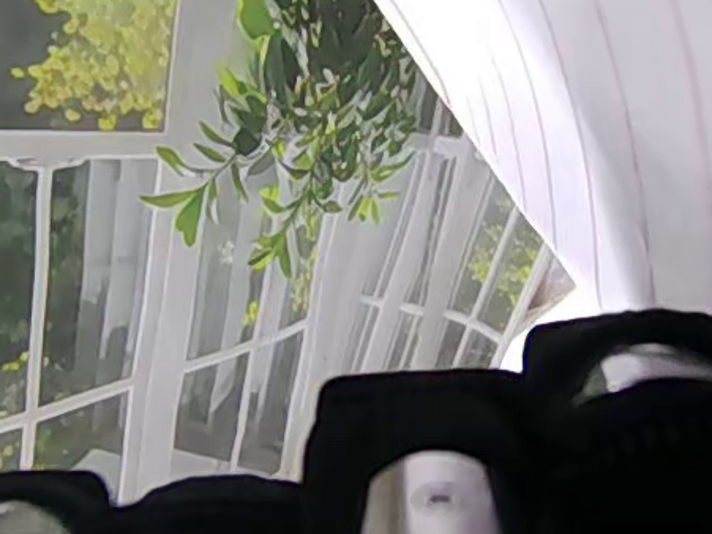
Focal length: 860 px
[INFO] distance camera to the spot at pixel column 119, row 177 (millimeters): 575
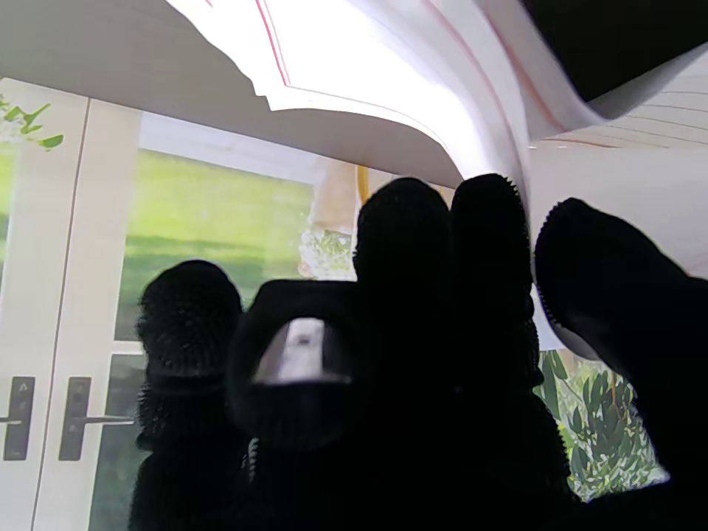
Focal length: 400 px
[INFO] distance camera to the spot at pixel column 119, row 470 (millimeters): 382
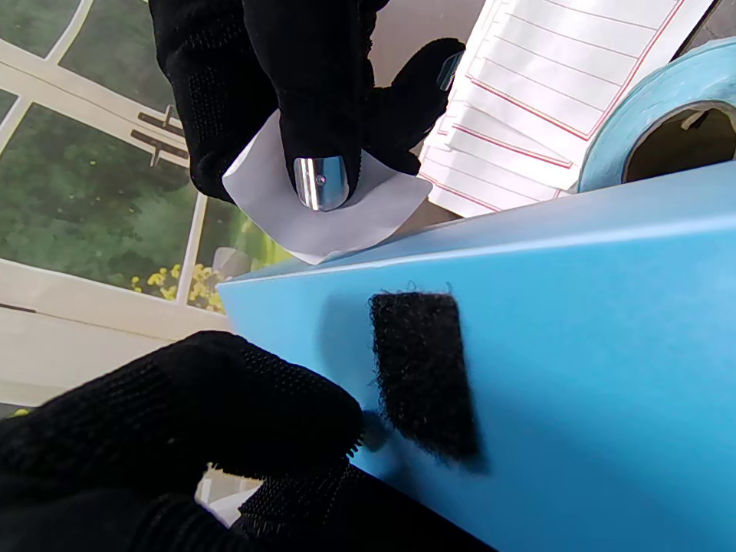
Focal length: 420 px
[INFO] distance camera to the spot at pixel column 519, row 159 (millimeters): 316
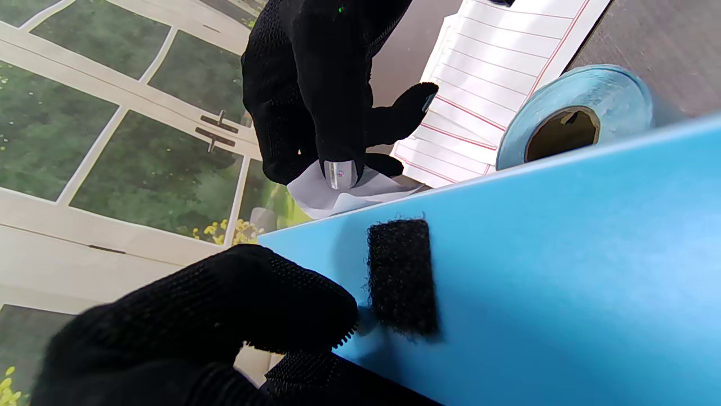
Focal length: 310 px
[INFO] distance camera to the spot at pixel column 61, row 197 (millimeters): 406
